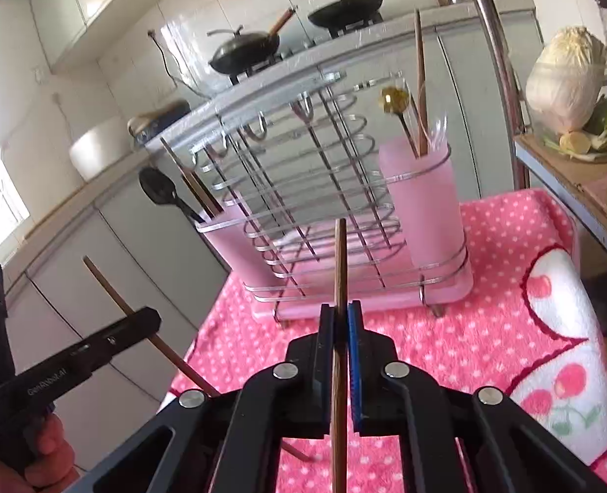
| nearer to lens (the point at 126,266 / the point at 385,318) | the point at 385,318 |
| distance between the point at 379,6 and the point at 119,108 | 65.3 in |
| the point at 318,261 vs the point at 119,108 farther | the point at 119,108 |
| distance from camera to the point at 379,6 | 33.3 in |
| the point at 534,44 observed depth | 23.3 in |
| distance camera to the point at 259,362 | 13.8 in |
